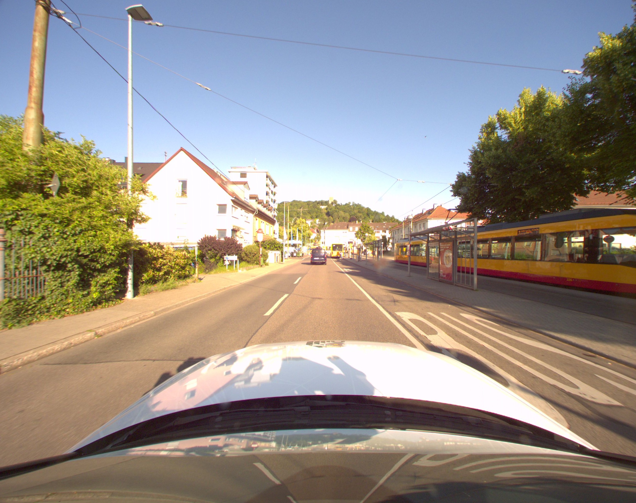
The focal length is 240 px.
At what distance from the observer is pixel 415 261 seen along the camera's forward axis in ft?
87.9

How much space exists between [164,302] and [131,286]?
86.6 inches

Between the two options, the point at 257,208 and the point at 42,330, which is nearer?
the point at 42,330

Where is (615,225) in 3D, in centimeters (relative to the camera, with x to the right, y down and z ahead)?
(1054, -88, 856)

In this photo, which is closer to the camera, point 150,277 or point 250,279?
point 150,277

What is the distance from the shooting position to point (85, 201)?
6027mm

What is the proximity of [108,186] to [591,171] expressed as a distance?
26.6m

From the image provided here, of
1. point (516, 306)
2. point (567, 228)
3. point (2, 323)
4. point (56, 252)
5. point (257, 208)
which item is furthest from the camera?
point (257, 208)

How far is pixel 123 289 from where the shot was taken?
7152 millimetres

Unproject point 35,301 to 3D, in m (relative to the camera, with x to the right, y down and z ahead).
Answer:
(-6.05, 1.07, 5.03)

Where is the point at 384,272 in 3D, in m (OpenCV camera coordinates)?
(4.48, 1.62, 17.31)

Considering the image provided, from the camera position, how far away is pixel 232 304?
7.23 meters

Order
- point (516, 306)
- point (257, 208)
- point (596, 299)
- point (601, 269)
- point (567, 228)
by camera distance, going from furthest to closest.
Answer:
1. point (257, 208)
2. point (567, 228)
3. point (601, 269)
4. point (596, 299)
5. point (516, 306)

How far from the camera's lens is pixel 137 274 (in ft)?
26.3

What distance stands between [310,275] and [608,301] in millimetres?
12853

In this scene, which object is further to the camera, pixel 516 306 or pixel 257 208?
pixel 257 208

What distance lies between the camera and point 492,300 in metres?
7.31

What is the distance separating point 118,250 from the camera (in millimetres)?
6462

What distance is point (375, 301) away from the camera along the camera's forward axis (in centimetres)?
746

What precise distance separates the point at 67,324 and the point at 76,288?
1.30 m

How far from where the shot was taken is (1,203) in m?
5.06

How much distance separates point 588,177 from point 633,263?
12.1 m

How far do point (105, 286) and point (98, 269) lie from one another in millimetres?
524
